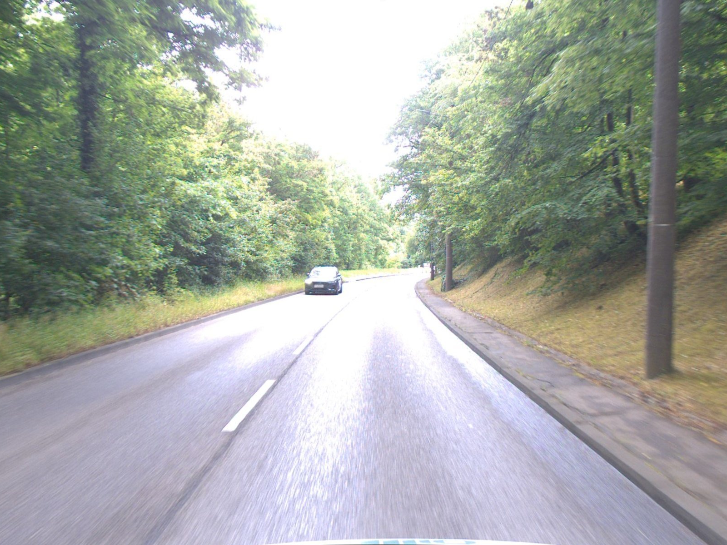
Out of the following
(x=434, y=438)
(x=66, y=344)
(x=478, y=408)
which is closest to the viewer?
(x=434, y=438)

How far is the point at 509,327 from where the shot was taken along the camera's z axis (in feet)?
56.4

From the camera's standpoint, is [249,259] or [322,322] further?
[249,259]

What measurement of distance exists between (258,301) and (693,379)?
2272 cm

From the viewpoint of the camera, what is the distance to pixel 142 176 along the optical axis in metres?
20.7

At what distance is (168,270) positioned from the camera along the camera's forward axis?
85.9 ft

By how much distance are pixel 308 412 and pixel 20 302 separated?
8.86m

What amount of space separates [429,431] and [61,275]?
39.6 feet

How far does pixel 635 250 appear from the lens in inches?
736

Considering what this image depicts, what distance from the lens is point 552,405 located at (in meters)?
7.92

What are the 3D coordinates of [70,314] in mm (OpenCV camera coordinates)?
(-6028, 813, 15221)

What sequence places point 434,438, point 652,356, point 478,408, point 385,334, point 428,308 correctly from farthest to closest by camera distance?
point 428,308, point 385,334, point 652,356, point 478,408, point 434,438

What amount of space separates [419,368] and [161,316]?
786 centimetres

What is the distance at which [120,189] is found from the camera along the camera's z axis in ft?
54.5

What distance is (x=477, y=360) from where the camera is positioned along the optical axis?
40.2ft

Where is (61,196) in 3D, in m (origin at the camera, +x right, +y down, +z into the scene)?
(-5.55, -1.33, 13.59)

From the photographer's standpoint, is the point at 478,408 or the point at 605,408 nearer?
the point at 605,408

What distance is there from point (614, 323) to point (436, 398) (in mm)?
5983

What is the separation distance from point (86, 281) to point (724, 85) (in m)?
13.6

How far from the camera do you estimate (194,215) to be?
78.8 feet

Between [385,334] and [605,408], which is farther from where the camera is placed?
[385,334]

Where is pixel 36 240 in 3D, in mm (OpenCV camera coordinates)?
(-5765, -539, 13066)

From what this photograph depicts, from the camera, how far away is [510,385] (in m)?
9.77
